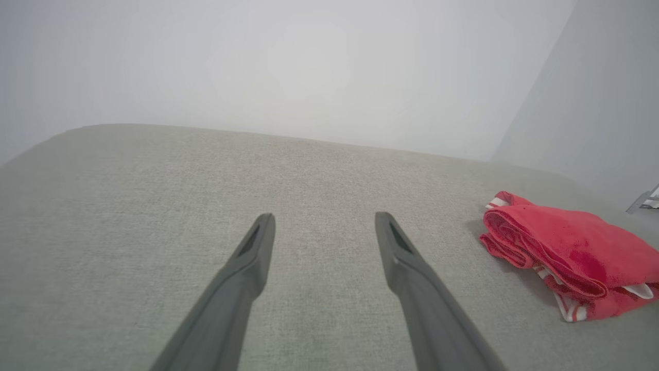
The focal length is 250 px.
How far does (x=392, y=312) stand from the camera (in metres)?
0.20

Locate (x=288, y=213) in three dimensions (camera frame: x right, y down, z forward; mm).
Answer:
(-44, 40, 274)

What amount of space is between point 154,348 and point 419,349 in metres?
0.17

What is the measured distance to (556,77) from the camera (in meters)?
0.66

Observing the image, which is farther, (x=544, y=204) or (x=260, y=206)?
(x=544, y=204)

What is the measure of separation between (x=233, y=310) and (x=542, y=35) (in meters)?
0.87

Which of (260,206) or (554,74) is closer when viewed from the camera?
(260,206)

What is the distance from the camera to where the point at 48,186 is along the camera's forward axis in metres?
0.26

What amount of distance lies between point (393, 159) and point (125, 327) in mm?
395

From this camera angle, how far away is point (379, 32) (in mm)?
565

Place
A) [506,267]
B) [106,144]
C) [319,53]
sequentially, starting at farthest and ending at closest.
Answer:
[319,53] > [106,144] > [506,267]

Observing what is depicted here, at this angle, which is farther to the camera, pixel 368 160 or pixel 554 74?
pixel 554 74

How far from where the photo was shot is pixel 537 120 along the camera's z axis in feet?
2.35

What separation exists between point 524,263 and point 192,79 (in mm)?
674

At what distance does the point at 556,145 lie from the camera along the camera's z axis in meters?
0.78

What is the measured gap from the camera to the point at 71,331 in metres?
0.15

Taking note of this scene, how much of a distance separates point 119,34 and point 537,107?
1052 millimetres

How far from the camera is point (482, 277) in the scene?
9.61 inches

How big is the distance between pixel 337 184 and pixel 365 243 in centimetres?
10.1

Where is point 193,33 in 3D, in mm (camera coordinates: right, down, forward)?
(-285, -300, 522)

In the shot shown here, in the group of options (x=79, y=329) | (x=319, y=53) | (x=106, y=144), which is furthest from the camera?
(x=319, y=53)

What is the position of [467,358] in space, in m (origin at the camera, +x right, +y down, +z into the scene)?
(0.030, 0.040, 0.053)

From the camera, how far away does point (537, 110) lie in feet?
2.30
